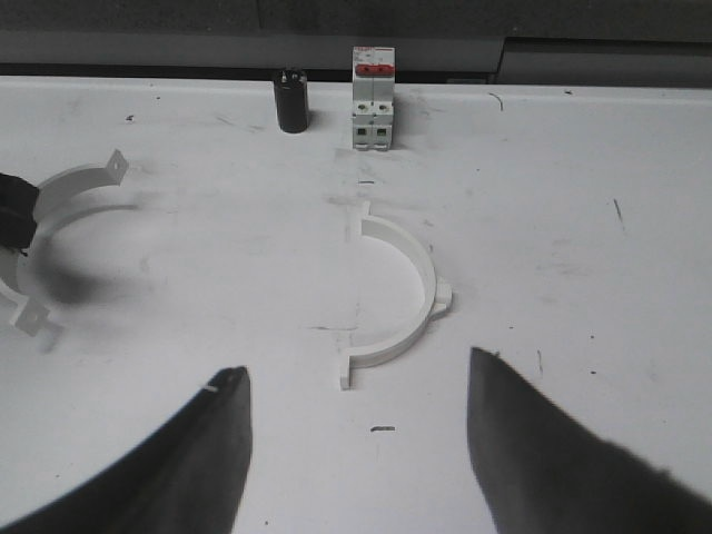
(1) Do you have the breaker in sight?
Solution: Yes
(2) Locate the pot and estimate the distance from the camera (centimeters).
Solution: Pot not found
